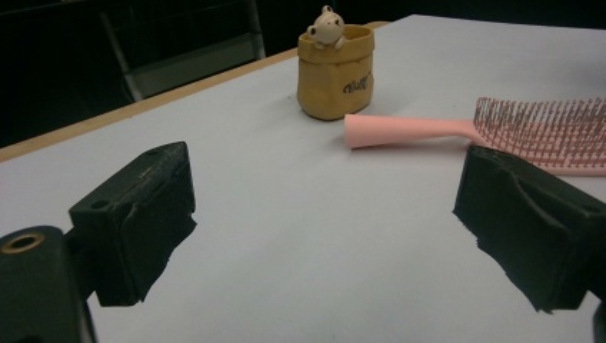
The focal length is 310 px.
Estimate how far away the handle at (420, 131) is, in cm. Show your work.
Physical span: about 10.8 cm
Edges: (345, 131), (476, 131)
Span in the image = 476 - 345 = 131 px
Distance = focal length * physical span / span in the image = 310 * 10.8 / 131 = 25.6 cm
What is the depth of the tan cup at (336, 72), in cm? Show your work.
Physical span: about 7.3 cm
Edges: (299, 72), (370, 72)
Span in the image = 370 - 299 = 71 px
Distance = focal length * physical span / span in the image = 310 * 7.3 / 71 = 31.9 cm
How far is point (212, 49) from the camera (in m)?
1.72
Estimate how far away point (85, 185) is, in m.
0.28
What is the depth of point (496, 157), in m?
0.08
